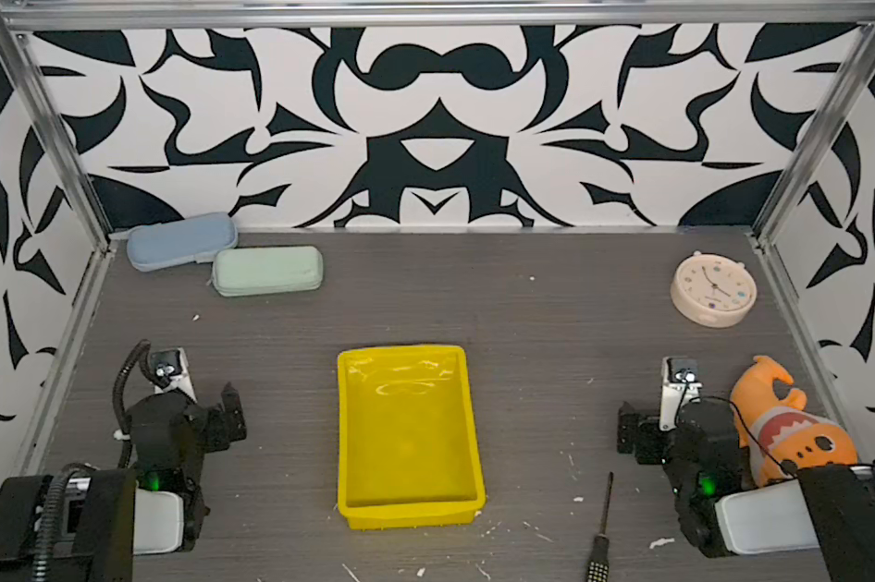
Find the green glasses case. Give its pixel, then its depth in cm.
(277, 267), 114.5 cm
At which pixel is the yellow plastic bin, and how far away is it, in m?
(410, 455), 0.972 m
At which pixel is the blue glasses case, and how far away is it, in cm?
(149, 248), 118.1 cm
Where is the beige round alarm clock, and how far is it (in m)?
(711, 290), 1.122 m
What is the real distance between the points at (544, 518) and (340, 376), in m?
0.327
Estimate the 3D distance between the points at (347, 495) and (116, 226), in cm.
72.2
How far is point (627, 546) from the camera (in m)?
0.879
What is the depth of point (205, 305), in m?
1.148
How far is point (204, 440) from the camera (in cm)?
85.2
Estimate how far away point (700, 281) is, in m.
1.137
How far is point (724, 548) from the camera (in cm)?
69.3
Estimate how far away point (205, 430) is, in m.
0.867
